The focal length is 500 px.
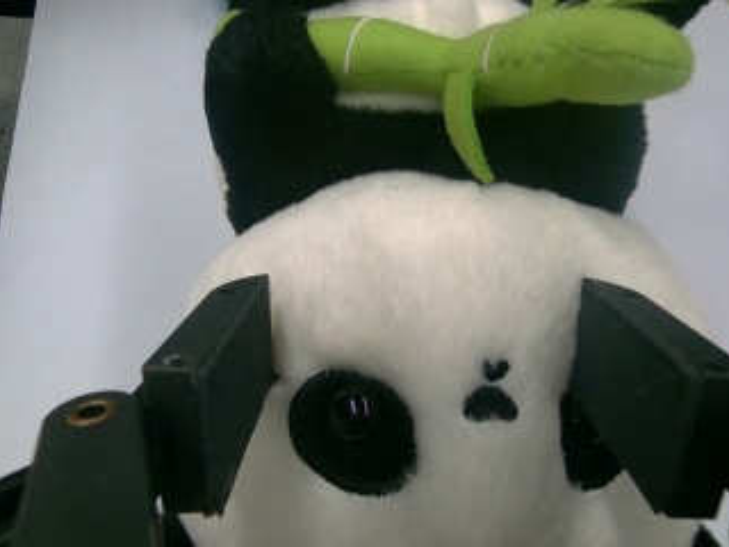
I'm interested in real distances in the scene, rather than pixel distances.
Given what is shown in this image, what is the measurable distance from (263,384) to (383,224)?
1.81 inches

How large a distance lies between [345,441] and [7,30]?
1.897 m

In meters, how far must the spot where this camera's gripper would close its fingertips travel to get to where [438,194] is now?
0.029

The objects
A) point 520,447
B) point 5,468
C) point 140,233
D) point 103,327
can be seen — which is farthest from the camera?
point 140,233

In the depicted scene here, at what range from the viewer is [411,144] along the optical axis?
0.405 ft

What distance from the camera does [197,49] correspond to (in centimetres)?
29.7

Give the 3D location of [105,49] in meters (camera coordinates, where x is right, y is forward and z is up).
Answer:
(-0.152, 0.290, 0.132)

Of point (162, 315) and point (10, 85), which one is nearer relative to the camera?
point (162, 315)

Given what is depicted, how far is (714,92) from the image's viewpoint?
31.5 centimetres

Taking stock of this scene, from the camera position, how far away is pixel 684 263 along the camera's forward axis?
234mm

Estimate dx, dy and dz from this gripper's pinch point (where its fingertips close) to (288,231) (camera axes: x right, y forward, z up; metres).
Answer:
(-0.029, 0.009, 0.019)

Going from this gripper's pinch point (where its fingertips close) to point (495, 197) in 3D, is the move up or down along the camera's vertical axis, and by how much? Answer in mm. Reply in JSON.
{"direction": "up", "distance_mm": 27}

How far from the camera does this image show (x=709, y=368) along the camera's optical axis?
0.064 m

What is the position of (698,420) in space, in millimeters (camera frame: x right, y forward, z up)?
(43, 63, -19)

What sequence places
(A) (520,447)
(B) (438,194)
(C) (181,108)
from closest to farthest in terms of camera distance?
(A) (520,447)
(B) (438,194)
(C) (181,108)

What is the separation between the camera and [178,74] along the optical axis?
0.282 metres

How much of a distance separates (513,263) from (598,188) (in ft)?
0.135

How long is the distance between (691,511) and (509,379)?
32mm

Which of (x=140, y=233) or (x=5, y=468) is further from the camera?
(x=140, y=233)

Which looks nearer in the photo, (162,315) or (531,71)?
(531,71)

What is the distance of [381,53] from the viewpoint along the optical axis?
0.119 m

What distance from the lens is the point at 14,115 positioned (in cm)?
127.9

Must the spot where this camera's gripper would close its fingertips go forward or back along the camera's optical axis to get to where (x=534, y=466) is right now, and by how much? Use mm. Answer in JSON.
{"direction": "back", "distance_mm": 25}

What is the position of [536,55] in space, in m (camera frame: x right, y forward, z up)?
(0.035, 0.100, 0.044)

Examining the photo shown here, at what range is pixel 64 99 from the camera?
0.865 ft

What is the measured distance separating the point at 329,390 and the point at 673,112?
1.020ft

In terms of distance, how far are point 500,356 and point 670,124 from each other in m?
0.278
